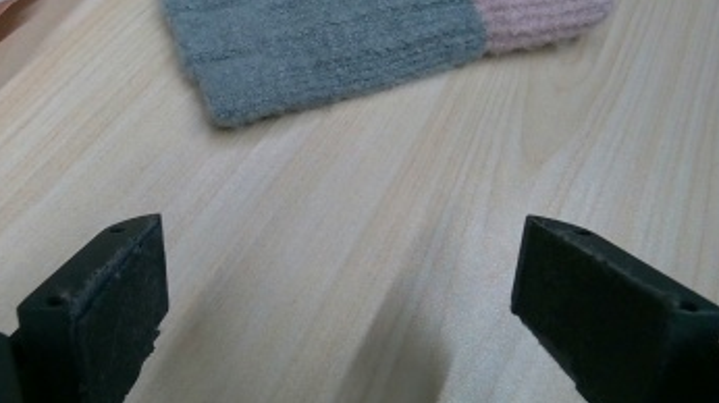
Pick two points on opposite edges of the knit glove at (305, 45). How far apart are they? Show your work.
True size ≈ 12.8 cm
Endpoints: (175, 45), (537, 45)
Size in the image = 537 - 175 = 362 px
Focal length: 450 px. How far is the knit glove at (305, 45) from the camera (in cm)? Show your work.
Depth = focal length * true size / size in the image = 450 * 12.8 / 362 = 15.9 cm
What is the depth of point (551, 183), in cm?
14.5
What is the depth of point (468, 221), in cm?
13.6
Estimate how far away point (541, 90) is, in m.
0.161
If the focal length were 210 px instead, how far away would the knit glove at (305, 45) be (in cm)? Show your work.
Depth = focal length * true size / size in the image = 210 * 12.8 / 362 = 7.4 cm
